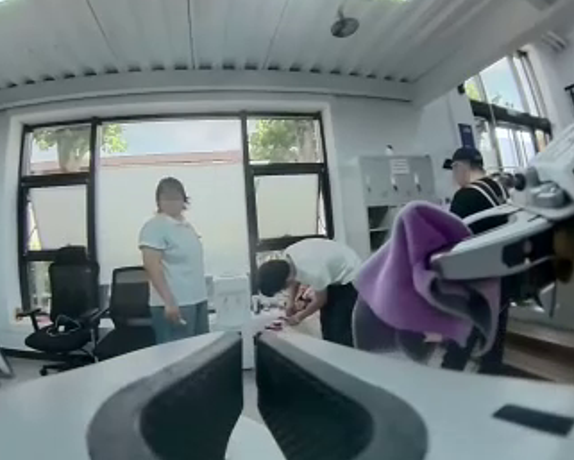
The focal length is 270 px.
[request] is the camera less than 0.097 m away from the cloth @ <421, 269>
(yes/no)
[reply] No
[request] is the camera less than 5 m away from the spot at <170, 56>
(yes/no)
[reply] Yes
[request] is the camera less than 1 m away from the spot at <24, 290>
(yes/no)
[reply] No
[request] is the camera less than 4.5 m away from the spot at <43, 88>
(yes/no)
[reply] Yes
